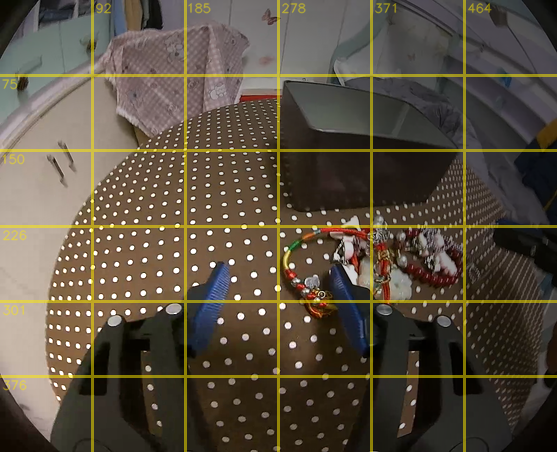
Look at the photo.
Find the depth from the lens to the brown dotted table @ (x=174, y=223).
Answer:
14.1 centimeters.
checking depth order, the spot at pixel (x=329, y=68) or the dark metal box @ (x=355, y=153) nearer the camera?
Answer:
The dark metal box @ (x=355, y=153).
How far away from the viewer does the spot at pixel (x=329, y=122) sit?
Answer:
19.9 centimeters.
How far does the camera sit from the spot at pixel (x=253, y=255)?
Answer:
13.3 centimeters.
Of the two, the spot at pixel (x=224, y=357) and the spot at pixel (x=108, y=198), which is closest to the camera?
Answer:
The spot at pixel (x=224, y=357).
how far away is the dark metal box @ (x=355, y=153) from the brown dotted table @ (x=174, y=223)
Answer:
13.0 centimeters.
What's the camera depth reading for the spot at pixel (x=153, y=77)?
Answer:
64.0 centimeters.
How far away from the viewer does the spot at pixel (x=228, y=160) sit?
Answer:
18.9 centimeters.
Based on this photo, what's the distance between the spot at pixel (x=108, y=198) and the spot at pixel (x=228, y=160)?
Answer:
12.1 centimeters.
